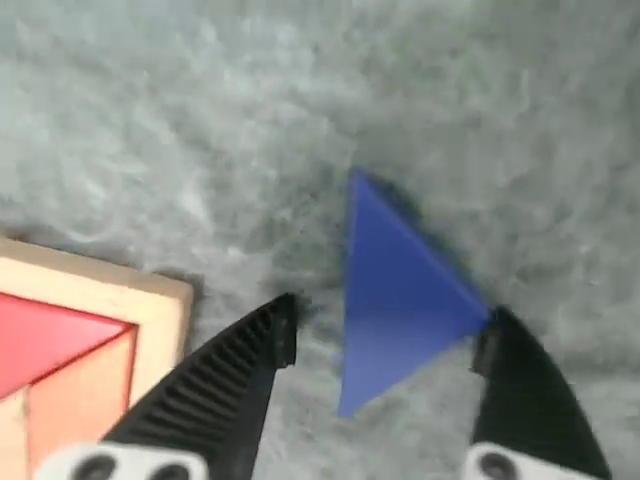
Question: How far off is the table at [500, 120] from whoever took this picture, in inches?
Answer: 4.0in

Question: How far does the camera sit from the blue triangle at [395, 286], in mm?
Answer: 110mm

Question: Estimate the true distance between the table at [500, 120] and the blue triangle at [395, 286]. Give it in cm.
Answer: 4.5cm

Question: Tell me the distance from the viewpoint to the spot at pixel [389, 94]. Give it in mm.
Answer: 101mm

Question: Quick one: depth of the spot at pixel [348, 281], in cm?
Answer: 11.4cm

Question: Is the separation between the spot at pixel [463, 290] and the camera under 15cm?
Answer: yep

